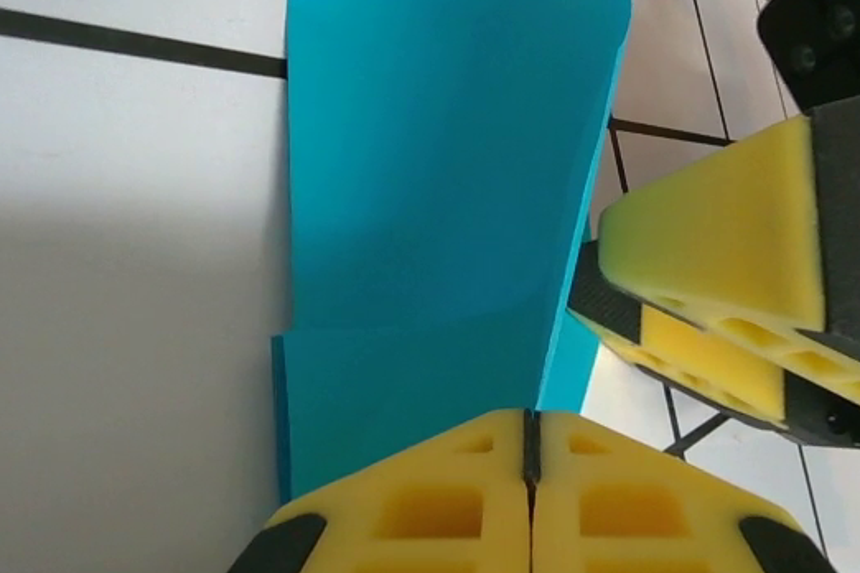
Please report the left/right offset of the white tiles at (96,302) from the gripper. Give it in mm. 58 millimeters left
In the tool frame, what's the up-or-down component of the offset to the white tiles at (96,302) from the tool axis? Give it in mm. 23 millimeters up
